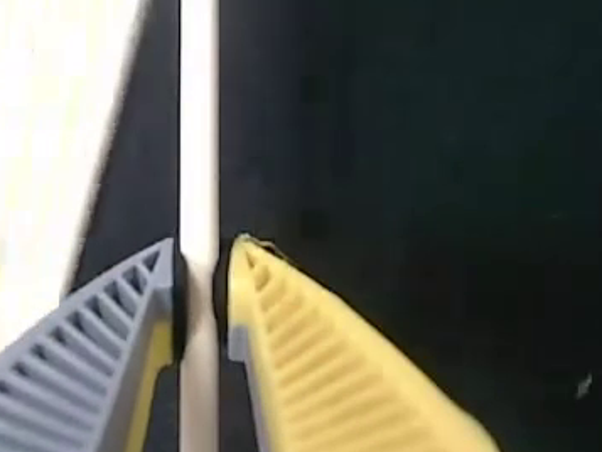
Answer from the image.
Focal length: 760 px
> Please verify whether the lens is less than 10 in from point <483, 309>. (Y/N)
Y
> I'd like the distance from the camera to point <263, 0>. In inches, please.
about 5.9 in
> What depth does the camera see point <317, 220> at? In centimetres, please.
about 14.9 cm
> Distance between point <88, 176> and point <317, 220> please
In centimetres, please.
about 4.7 cm
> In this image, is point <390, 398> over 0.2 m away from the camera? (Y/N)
N
